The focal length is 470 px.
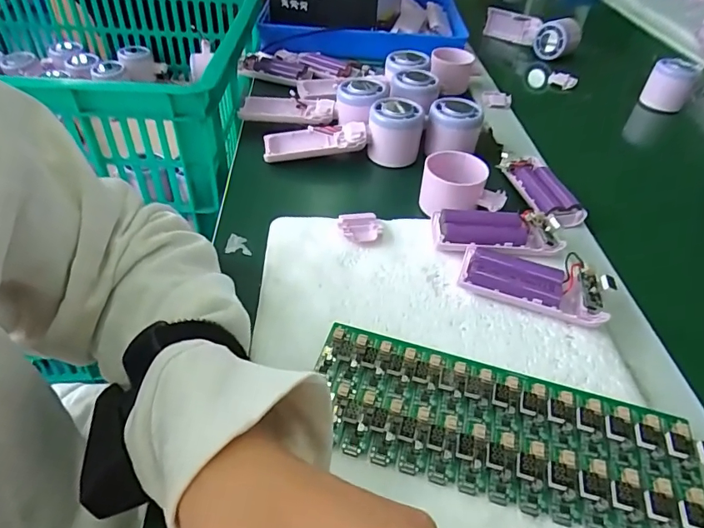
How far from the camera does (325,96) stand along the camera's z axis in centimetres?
53.7

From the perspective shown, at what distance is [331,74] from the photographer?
619 millimetres

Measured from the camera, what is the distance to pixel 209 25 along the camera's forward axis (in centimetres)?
80.7

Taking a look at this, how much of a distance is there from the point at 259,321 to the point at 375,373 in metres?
0.096

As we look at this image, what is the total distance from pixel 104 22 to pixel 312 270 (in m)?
0.708

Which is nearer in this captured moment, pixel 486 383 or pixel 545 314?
pixel 486 383

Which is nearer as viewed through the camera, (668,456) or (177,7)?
(668,456)

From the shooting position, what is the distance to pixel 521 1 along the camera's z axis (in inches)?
47.18

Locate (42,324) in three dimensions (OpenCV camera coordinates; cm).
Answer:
(-17.9, 3.5, 27.1)

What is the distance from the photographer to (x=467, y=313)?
1.113ft

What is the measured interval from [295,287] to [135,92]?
277mm

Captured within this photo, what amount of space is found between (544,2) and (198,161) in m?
1.071

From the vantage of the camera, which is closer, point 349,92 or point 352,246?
point 352,246

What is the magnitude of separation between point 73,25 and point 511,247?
0.825m

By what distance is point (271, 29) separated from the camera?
0.673m

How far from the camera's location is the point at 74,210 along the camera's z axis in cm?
25.4

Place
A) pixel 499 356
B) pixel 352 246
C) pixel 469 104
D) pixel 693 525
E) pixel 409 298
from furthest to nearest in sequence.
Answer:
pixel 469 104, pixel 352 246, pixel 409 298, pixel 499 356, pixel 693 525

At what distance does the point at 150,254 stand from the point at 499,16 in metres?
0.796

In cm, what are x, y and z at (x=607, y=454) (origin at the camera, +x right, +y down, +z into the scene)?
(14.3, 10.6, 26.1)

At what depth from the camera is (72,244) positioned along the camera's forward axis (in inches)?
10.07

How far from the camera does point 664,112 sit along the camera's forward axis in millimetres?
647

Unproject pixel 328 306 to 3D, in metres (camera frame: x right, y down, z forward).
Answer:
(-0.017, 0.030, 0.338)

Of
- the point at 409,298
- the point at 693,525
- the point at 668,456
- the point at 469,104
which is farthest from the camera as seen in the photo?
the point at 469,104
